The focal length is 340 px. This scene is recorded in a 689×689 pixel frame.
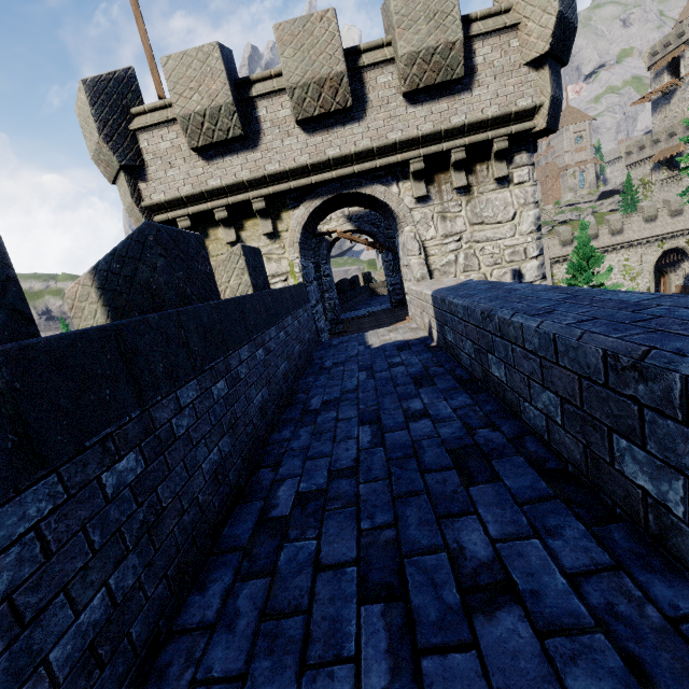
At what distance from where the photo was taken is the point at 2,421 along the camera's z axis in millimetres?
1323

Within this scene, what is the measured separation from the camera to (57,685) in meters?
1.33

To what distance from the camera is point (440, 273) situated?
30.0 ft

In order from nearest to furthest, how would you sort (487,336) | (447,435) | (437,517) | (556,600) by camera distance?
1. (556,600)
2. (437,517)
3. (447,435)
4. (487,336)

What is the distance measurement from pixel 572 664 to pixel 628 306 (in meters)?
2.12

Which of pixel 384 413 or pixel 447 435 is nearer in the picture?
pixel 447 435

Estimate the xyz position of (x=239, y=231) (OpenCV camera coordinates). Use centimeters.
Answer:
(-278, -298, 912)

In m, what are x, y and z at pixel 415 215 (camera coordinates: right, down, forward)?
(1.82, -3.31, 8.88)

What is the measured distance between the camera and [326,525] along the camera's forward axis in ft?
7.98

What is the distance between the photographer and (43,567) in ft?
4.47

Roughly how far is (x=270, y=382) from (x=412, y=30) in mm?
7908

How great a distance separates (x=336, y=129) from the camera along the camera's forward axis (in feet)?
26.6

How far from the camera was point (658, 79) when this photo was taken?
62.1 m

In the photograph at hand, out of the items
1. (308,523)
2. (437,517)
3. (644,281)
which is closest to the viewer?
(437,517)

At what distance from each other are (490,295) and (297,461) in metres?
2.95

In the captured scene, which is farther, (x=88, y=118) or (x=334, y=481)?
(x=88, y=118)

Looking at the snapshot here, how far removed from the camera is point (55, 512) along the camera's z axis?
1453mm

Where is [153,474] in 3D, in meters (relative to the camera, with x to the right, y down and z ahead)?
(-1.15, 0.78, 2.08)

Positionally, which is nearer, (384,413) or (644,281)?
(384,413)

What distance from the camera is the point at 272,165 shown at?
8312 mm

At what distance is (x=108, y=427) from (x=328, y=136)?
8331mm

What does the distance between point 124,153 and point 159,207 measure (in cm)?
131

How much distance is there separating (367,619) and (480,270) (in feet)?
28.9
